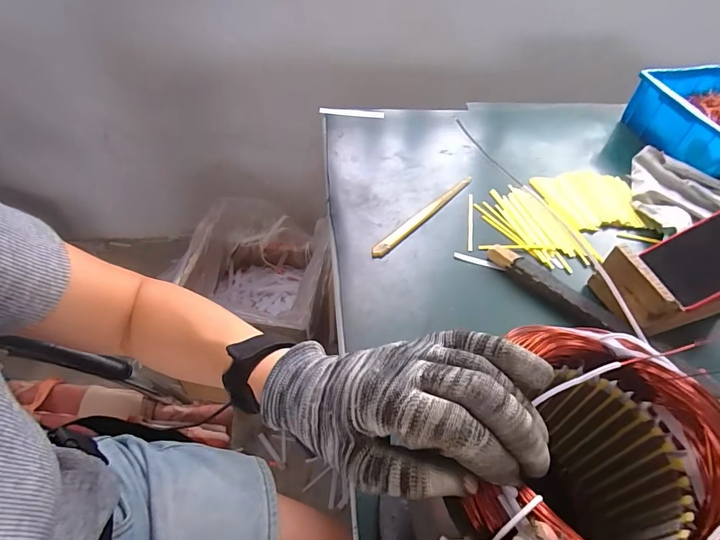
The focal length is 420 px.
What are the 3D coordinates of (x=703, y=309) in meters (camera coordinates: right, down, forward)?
(0.384, 0.044, 0.471)

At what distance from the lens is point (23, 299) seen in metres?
0.264

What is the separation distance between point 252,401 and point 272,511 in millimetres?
287

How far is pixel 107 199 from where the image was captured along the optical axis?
1.159 m

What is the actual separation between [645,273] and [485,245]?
16.9 centimetres

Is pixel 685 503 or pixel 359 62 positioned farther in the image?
pixel 359 62

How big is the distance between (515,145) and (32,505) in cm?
71.5

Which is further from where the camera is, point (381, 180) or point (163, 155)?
point (163, 155)

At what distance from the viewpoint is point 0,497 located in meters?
0.223

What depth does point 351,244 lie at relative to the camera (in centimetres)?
52.1

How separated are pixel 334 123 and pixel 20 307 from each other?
20.70 inches

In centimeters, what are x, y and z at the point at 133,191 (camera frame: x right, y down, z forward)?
(-62.7, -21.6, 116.2)

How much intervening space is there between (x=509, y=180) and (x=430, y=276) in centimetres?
23.7

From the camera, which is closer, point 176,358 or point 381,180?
point 176,358

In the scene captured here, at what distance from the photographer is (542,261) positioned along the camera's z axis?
1.694 ft

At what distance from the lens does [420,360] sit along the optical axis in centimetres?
20.8

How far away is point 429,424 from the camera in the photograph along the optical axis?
7.05 inches

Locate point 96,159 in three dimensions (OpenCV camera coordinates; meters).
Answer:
(-0.701, -0.295, 1.120)

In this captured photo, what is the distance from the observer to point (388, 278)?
19.22 inches

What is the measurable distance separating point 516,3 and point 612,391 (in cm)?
120.0

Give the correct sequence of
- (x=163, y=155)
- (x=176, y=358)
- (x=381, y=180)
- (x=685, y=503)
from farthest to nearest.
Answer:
1. (x=163, y=155)
2. (x=381, y=180)
3. (x=176, y=358)
4. (x=685, y=503)

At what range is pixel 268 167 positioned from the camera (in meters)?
1.216

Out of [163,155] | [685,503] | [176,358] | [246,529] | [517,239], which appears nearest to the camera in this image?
[685,503]
